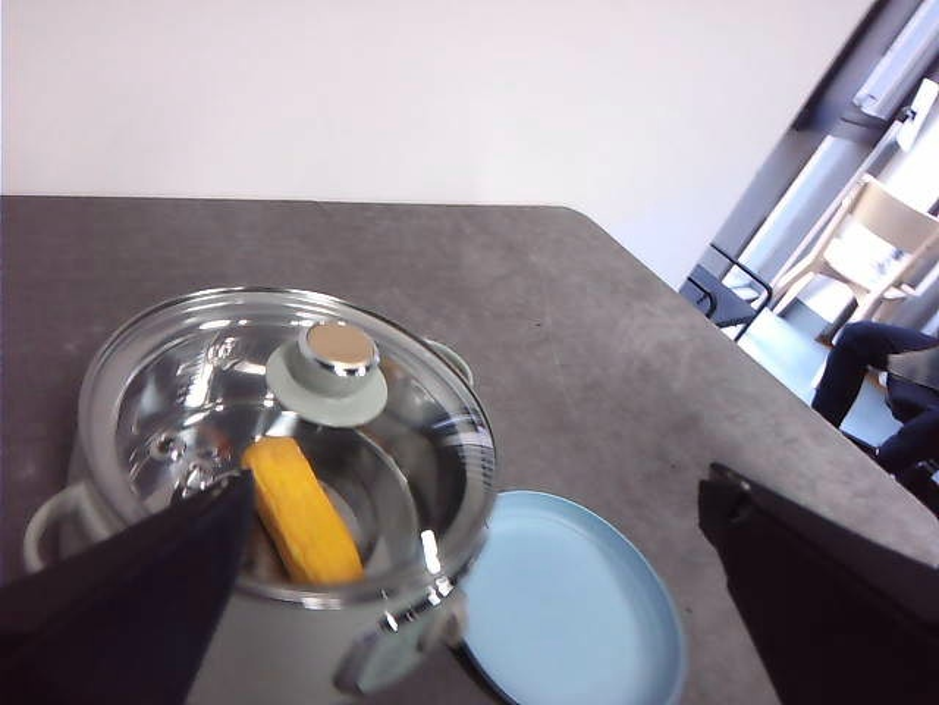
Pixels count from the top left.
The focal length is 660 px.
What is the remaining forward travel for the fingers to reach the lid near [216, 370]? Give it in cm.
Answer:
29.0
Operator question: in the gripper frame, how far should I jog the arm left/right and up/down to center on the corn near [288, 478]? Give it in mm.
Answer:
left by 113, down by 136
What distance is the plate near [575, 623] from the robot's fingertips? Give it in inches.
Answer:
17.3
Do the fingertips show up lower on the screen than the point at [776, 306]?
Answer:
Yes
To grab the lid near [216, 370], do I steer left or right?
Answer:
left
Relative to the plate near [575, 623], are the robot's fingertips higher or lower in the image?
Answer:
Higher
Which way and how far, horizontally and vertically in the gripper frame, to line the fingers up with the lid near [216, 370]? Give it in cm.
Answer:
left by 17.2, down by 9.2
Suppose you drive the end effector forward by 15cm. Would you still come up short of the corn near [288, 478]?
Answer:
Yes
